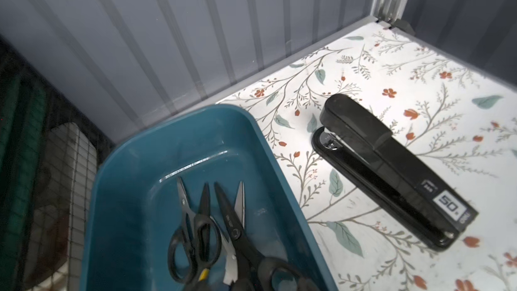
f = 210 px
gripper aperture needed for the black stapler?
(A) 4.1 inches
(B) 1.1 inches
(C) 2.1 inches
C
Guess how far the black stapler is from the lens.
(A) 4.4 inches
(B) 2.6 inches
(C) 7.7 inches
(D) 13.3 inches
C
